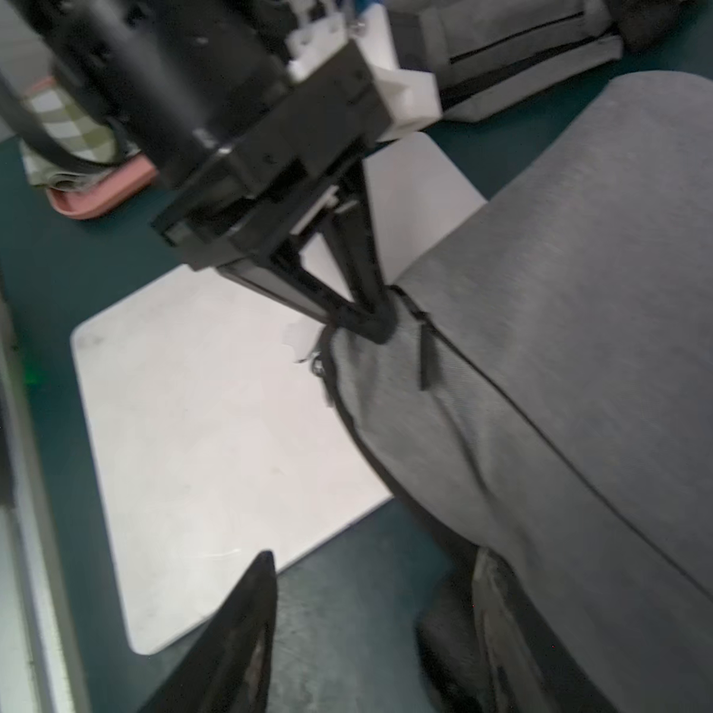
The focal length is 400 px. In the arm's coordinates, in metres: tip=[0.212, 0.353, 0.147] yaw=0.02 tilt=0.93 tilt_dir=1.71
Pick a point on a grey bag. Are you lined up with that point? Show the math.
Grey bag: at (638, 399)
Where the gripper would land if it went straight down: (402, 570)
Offset right in the picture ≈ 0.119 m
Offset up in the picture ≈ 0.071 m
Picture right, in the arm's axes = (cos(yaw), sin(yaw)) = (cos(0.02), sin(0.02)) = (1.000, 0.020)
Picture up, in the arm's axes = (-sin(yaw), cos(yaw)) = (-0.020, 1.000)
Move = offset right * picture right + offset up * picture up = 0.119 * (1.000, 0.020) + 0.071 * (-0.020, 1.000) = (0.118, 0.073) m
Goal = tip + move = (0.212, 0.353) + (0.118, 0.073) = (0.330, 0.426) m
Length of the move = sqrt(0.118^2 + 0.073^2) = 0.139 m
Lined up (within 0.02 m)? 0.139 >= 0.02, so no
